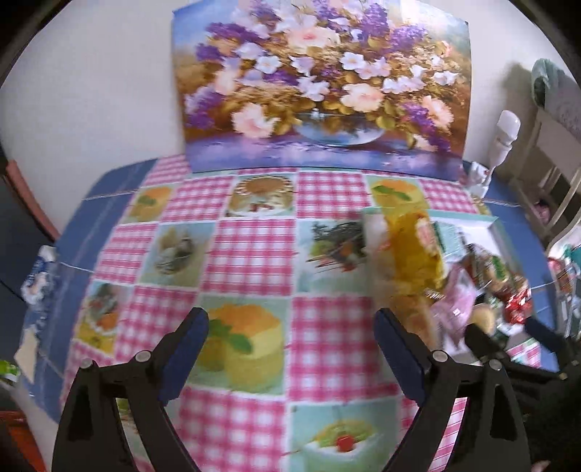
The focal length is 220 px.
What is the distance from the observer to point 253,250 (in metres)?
0.313

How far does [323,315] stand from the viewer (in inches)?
9.91

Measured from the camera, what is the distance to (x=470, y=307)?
0.610 feet

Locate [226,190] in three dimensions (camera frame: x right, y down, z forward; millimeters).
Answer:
(-118, -111, 395)

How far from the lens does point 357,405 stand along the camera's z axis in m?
0.186

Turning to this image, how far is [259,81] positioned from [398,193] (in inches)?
12.91

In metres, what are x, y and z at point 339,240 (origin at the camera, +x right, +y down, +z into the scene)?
(0.071, -0.013, 0.313)

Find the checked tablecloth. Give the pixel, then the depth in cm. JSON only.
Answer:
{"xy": [250, 254], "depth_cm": 30.9}

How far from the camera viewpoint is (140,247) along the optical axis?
33.2 cm

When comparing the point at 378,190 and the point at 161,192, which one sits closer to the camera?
the point at 378,190

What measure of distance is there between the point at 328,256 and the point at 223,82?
367 millimetres

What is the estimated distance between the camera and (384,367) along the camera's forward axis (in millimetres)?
208

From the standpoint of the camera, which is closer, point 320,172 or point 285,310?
point 285,310

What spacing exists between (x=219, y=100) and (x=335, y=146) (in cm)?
24.3

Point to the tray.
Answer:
[487,223]

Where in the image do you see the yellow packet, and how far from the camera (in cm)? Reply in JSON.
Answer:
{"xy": [414, 251], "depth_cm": 19.6}

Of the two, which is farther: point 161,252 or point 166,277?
point 161,252

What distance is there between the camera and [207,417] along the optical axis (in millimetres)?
184

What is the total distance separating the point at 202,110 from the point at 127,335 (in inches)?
16.49

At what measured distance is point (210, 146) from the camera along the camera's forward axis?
40.2 centimetres
